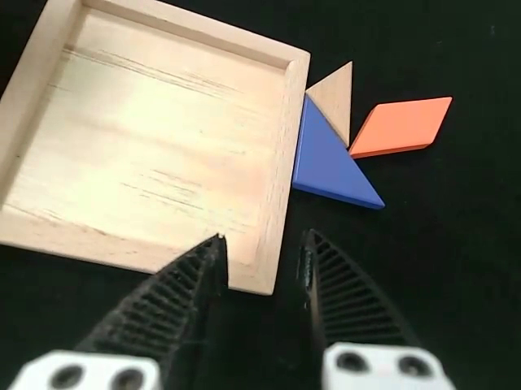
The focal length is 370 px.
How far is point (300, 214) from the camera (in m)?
0.17
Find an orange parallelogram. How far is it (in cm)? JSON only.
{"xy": [400, 125], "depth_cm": 18.9}
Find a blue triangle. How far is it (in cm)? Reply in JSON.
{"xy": [330, 162], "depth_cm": 17.7}
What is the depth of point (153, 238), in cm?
15.2
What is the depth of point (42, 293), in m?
0.14
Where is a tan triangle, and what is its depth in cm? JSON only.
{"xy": [335, 97], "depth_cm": 18.8}
